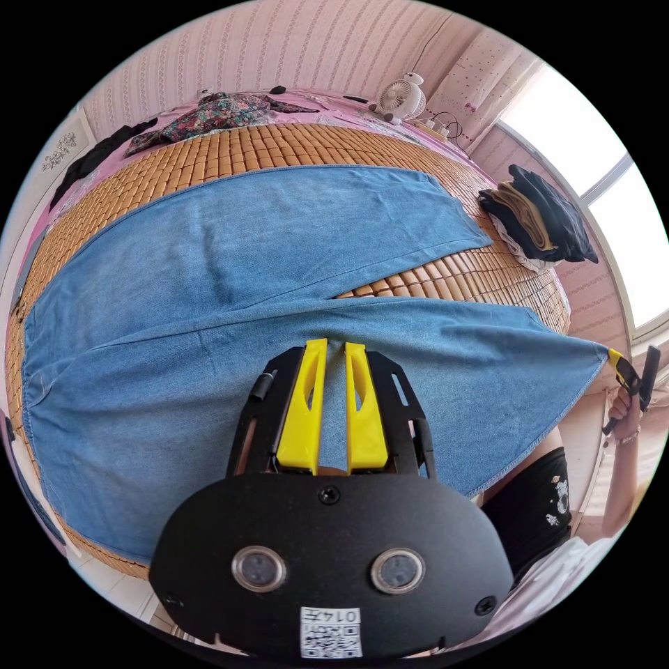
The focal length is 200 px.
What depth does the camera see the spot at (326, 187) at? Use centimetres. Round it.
Maybe 26 cm.
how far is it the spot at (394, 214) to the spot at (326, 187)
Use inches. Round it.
About 5 in.
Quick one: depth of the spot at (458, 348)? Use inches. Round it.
About 9 in.
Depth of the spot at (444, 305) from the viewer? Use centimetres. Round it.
The depth is 24 cm.
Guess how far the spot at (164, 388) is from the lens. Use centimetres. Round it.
Maybe 14 cm.
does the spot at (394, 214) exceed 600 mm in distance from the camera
No.
